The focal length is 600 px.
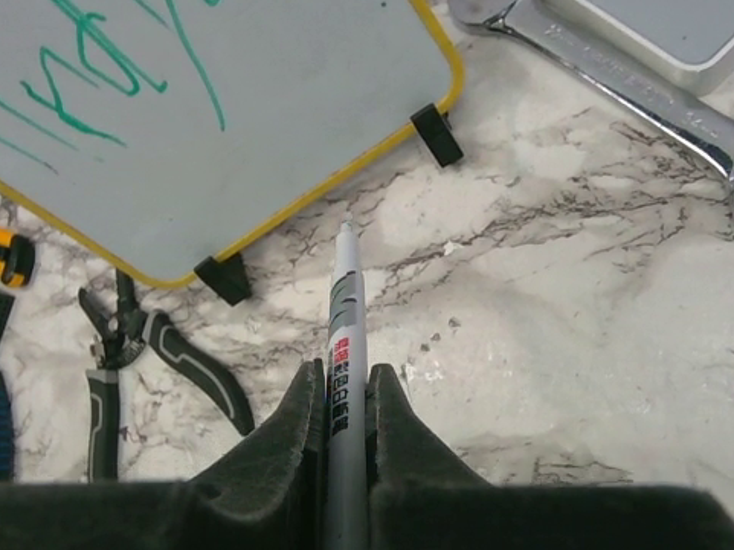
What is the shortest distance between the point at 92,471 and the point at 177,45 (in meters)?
0.26

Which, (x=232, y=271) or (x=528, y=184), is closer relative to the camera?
(x=528, y=184)

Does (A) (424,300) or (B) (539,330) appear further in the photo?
(A) (424,300)

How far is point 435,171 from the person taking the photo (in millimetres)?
310

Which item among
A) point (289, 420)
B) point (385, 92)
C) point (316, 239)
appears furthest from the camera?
point (316, 239)

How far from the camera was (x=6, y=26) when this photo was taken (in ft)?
0.79

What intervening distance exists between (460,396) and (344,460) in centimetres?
17.6

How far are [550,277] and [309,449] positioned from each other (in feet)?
0.66

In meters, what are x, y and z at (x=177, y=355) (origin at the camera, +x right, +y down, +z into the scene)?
(-0.111, 0.047, 0.351)

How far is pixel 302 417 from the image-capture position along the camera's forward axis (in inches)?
4.18

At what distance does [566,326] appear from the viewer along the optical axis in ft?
0.86

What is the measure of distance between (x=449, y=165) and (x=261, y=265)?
4.82 inches

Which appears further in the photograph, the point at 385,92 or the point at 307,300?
the point at 307,300

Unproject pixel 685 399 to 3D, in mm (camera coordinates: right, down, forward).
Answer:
(128, 50, 233)

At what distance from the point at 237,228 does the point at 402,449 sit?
0.25m

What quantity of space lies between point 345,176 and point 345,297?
0.15 m

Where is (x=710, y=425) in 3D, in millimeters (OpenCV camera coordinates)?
(135, 59, 227)

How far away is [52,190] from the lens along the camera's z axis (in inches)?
11.59

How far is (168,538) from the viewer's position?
1.60 inches

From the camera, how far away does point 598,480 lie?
0.791 ft

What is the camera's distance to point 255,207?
318 millimetres

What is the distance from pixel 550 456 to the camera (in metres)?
0.25

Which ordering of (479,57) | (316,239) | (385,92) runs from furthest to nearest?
1. (316,239)
2. (479,57)
3. (385,92)
